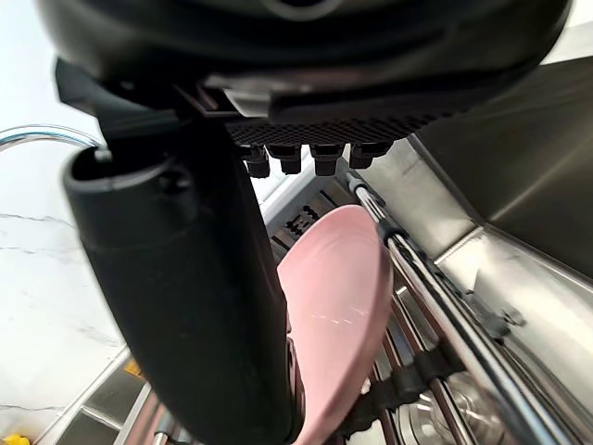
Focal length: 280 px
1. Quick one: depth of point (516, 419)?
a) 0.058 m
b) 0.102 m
b) 0.102 m
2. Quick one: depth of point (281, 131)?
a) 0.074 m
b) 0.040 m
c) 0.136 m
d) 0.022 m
a) 0.074 m
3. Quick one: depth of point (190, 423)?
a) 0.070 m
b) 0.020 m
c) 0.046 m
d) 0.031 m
a) 0.070 m
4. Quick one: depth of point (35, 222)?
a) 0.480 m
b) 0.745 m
a) 0.480 m
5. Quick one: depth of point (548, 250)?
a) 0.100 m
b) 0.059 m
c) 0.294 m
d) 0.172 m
c) 0.294 m
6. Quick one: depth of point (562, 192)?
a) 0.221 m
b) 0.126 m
a) 0.221 m
